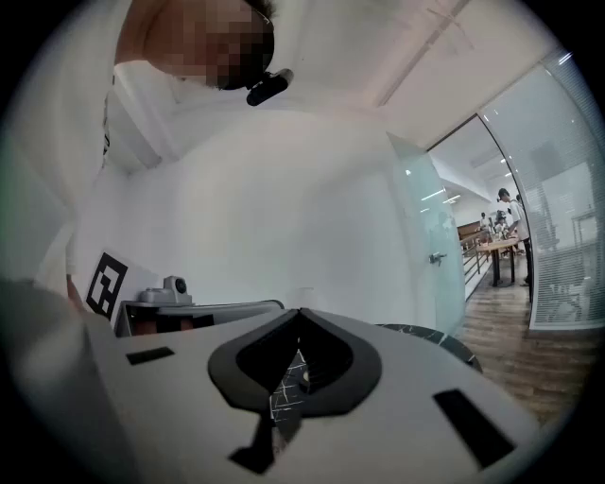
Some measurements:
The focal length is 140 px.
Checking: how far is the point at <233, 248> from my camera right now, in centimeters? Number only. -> 77.3
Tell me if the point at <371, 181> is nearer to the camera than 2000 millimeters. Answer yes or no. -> Yes.
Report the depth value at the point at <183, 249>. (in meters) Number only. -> 0.703
